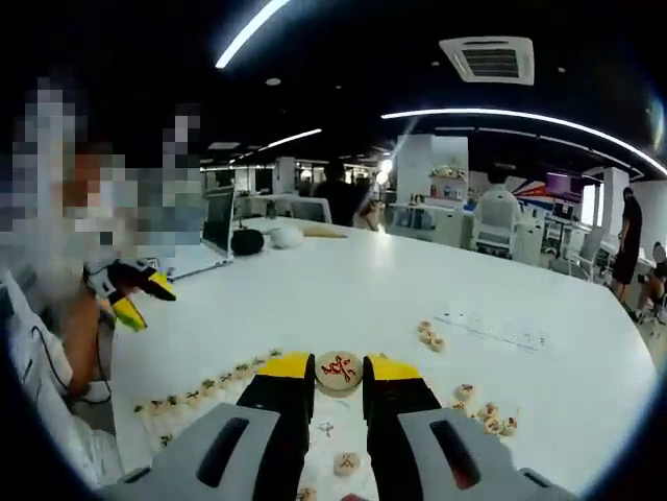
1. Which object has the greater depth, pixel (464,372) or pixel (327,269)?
pixel (327,269)
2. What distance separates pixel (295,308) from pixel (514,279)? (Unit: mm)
around 678 mm
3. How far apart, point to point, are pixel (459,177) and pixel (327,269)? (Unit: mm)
around 3602 mm
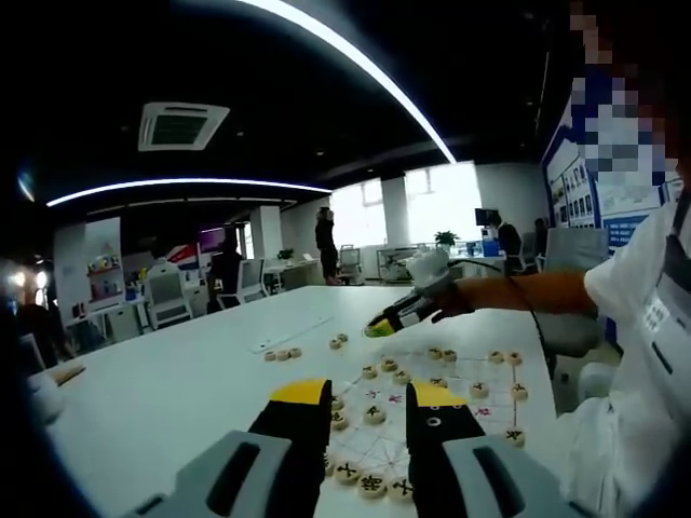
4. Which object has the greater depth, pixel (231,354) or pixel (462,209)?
pixel (462,209)
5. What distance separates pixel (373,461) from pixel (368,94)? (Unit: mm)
around 3177 mm
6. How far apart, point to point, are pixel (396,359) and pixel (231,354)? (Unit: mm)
around 387 mm
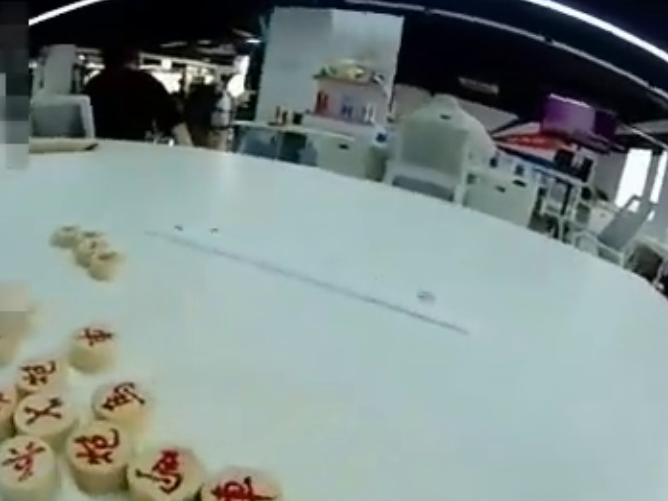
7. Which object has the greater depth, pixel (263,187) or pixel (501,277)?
pixel (263,187)
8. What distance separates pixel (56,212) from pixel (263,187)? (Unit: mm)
around 312 mm
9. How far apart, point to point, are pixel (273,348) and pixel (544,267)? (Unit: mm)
around 448 mm
